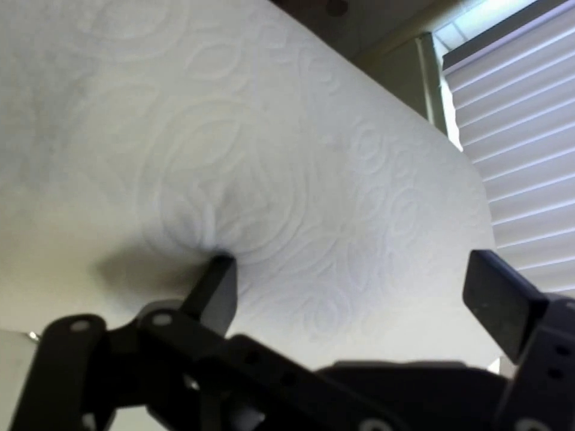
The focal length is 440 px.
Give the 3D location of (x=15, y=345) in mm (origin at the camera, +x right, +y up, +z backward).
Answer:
(-131, -63, -204)

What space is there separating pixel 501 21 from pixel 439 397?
44.9cm

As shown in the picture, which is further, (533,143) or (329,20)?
(329,20)

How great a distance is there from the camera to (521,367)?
0.291 ft

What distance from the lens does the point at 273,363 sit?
0.09 meters

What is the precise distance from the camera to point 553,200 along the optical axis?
357 millimetres

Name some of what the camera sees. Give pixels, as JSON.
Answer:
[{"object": "paper", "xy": [296, 174]}]

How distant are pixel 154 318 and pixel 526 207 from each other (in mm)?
345

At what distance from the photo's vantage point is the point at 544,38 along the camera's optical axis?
398 millimetres

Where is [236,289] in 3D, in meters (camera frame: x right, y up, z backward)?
(-0.018, -0.026, -0.154)

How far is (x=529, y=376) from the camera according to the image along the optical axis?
3.34 inches

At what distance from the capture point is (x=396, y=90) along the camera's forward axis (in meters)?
0.50

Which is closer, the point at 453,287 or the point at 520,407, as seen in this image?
the point at 520,407

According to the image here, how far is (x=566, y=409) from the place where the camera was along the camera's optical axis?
76 mm

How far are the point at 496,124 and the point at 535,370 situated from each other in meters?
0.37

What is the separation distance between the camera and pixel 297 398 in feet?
0.25

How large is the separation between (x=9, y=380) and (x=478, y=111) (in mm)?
423
